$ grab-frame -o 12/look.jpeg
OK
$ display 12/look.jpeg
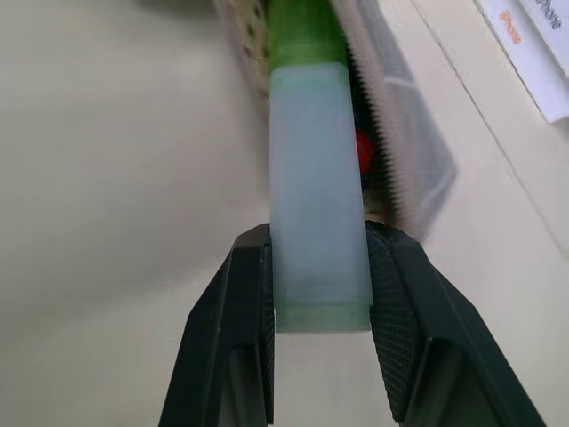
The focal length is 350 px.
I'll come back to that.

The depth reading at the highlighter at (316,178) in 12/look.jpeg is eighty-seven millimetres.
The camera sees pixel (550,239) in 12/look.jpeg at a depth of two hundred seventy millimetres.
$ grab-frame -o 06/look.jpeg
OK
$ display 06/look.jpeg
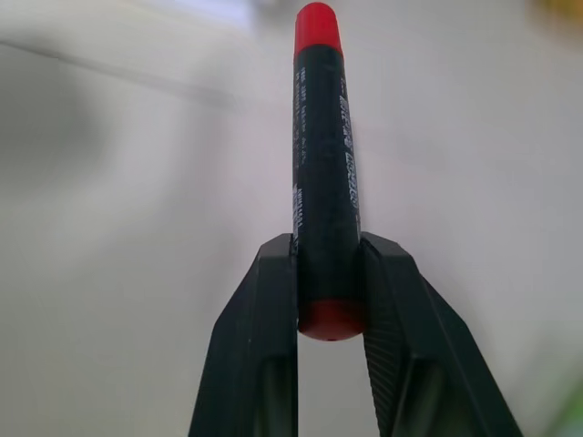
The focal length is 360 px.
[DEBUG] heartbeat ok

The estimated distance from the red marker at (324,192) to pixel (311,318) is thirty-two millimetres.
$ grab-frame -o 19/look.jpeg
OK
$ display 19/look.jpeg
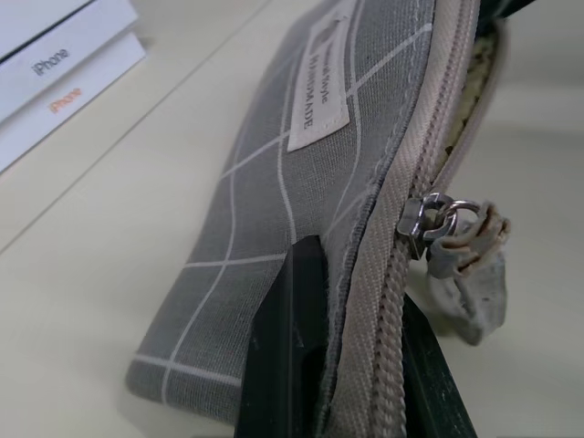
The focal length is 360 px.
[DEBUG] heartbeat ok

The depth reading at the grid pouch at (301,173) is one hundred seventeen millimetres.
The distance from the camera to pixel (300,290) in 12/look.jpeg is seventy-eight millimetres.
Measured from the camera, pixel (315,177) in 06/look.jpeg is ninety-six millimetres away.
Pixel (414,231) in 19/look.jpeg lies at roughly sixty-seven millimetres from the camera.
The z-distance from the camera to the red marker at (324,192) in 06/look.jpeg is ninety-four millimetres.
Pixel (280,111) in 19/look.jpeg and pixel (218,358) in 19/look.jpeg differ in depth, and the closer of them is pixel (218,358) in 19/look.jpeg.
